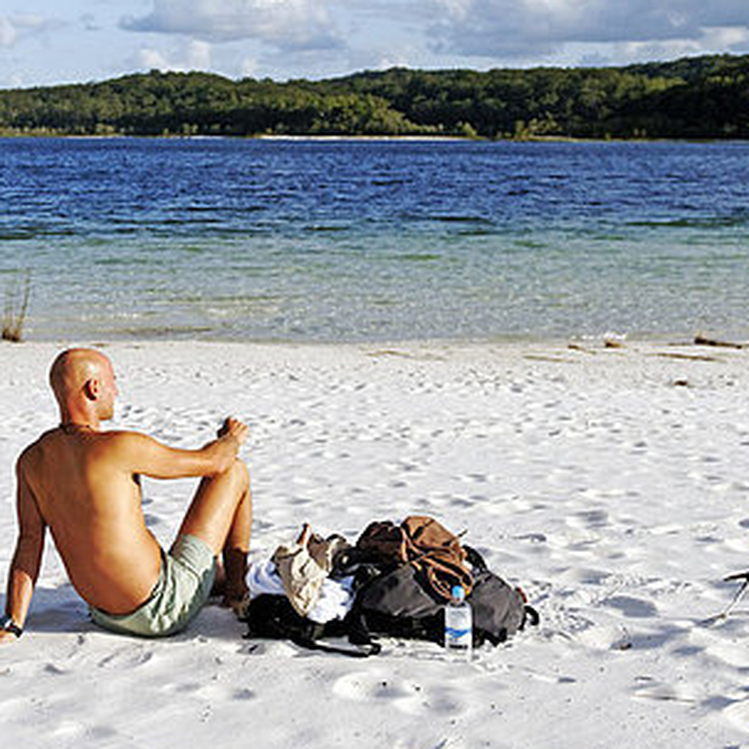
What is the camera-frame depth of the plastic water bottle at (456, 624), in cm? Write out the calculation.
Edge pixels: (458, 585), (458, 654)
Actual size parallel to the image plane: about 26.5 cm
Size in the image = 654 - 585 = 69 px
Focal length: about 1200 px
Depth = focal length * actual size / size in the image = 1200 * 26.5 / 69 = 460.9 cm
